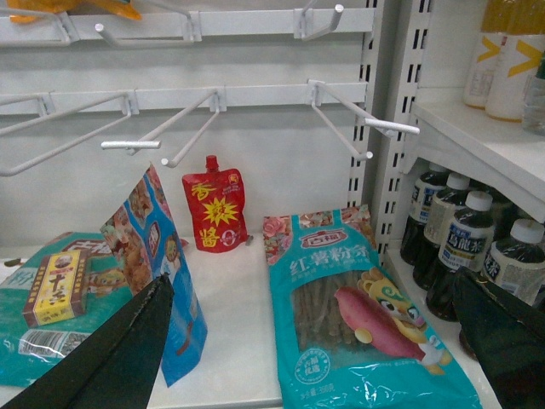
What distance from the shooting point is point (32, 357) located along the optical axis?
0.38 meters

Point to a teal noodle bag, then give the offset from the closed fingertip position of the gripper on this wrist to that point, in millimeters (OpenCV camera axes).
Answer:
[358, 308], offset (90, 98, 327)

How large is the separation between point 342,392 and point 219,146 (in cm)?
41.2

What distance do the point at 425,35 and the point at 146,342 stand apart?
587 mm

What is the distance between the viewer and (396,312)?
43.0 cm

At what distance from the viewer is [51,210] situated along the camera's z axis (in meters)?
0.62

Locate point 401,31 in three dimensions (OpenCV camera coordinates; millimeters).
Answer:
(189, -279, 525)

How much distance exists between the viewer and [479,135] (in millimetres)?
403

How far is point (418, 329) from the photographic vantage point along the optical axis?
422 mm

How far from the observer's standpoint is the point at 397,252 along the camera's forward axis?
699 millimetres

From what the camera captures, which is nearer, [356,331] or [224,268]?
[356,331]

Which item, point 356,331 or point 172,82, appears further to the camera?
point 172,82

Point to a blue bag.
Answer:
(157,273)

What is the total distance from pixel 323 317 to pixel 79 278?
320 mm

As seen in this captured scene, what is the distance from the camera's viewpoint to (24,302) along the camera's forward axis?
1.379 ft

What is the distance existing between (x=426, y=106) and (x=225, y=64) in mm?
319

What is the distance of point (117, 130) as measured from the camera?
1.811 feet

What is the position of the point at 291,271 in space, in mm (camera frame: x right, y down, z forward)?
(19, 91, 527)
